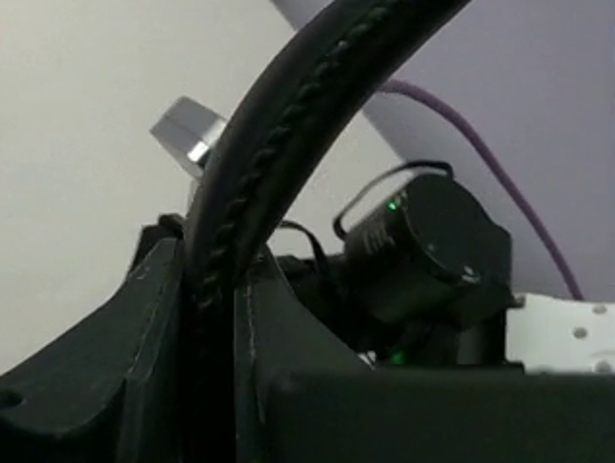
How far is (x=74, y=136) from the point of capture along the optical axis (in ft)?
2.457

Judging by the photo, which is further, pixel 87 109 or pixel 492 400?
pixel 87 109

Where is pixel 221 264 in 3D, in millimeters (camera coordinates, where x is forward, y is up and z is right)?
(112, -5, -13)

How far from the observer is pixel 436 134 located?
3.068ft

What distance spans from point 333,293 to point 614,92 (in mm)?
521

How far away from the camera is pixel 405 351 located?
401 millimetres

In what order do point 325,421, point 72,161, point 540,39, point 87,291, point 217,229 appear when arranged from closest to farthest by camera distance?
point 325,421 < point 217,229 < point 87,291 < point 72,161 < point 540,39

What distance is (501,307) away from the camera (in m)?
0.366

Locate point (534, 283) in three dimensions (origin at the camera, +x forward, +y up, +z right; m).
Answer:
(0.908, -0.059, 0.261)

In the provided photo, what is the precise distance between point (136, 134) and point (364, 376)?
0.780 meters

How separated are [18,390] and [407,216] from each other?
0.272m

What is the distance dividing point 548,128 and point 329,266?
0.529m

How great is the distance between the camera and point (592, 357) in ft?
1.268

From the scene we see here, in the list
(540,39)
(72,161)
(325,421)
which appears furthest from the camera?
(540,39)

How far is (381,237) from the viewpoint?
35.0 cm

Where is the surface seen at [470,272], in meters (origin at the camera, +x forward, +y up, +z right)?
(0.341, -0.017, 0.071)

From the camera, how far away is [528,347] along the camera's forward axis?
1.303ft

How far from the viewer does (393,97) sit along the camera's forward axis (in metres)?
0.959

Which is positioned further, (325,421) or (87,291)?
(87,291)

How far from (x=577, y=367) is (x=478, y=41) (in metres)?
0.552

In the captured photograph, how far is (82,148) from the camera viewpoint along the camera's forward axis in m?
0.746

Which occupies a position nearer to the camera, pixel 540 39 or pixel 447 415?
pixel 447 415

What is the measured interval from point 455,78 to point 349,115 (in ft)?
2.678
